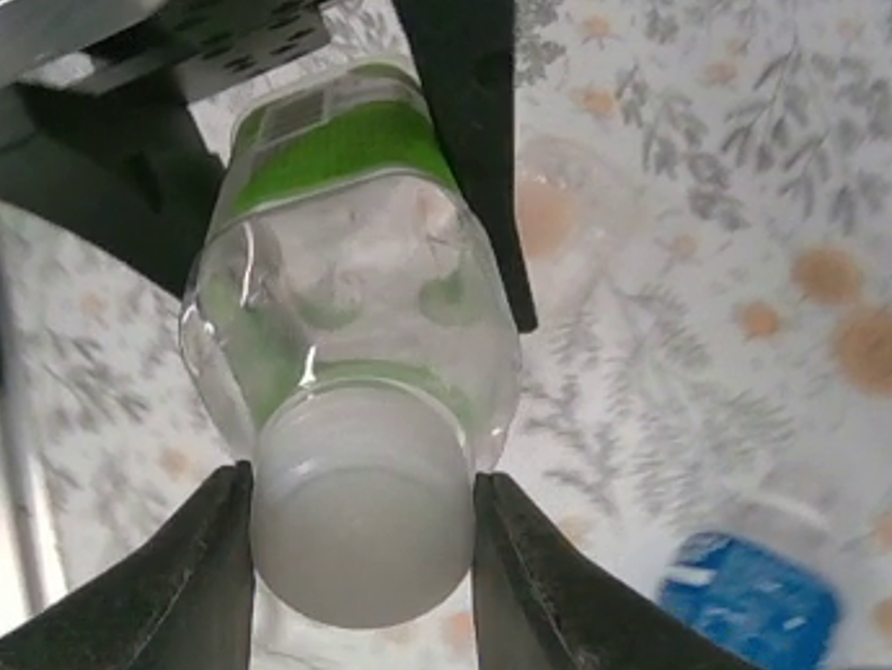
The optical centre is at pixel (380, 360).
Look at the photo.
Prompt: Compute the offset of the green bottle from the fingertips (where they meet when closed) in the camera frame, x forward, y left, z up, in mm.
Response: (23, 4, 33)

